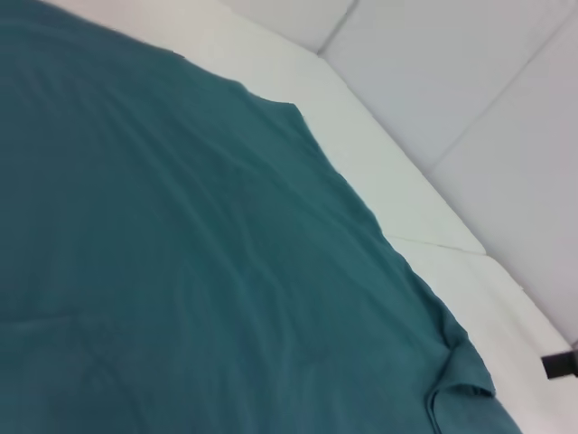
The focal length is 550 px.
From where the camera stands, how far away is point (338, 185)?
67.2 cm

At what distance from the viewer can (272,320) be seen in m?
0.405

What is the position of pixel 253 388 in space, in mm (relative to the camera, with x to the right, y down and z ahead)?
(-18, 104, 343)

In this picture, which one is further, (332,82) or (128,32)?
(332,82)

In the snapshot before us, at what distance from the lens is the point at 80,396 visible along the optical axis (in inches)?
10.44

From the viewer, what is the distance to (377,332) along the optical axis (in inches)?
19.08

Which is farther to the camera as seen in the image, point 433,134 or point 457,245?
point 433,134

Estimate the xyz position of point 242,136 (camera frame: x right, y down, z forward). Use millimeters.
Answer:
(-45, -95, 617)

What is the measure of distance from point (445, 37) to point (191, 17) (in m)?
0.464

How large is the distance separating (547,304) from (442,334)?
0.389 metres

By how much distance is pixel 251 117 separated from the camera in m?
0.674

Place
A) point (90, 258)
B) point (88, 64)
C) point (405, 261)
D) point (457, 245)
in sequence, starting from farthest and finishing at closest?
1. point (457, 245)
2. point (405, 261)
3. point (88, 64)
4. point (90, 258)

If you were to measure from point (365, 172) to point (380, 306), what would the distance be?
32.5 centimetres

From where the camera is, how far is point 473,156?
0.950m

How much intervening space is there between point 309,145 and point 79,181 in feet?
1.264

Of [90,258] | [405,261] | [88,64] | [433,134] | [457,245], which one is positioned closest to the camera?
[90,258]

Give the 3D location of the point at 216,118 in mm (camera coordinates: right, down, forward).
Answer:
(-73, -113, 609)

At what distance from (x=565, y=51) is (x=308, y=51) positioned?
19.52 inches

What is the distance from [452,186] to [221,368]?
0.735 m

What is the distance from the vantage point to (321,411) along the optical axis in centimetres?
36.7

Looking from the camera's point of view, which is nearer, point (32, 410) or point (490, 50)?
point (32, 410)

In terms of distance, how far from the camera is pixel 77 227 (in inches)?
13.86

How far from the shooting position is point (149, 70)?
0.591 metres
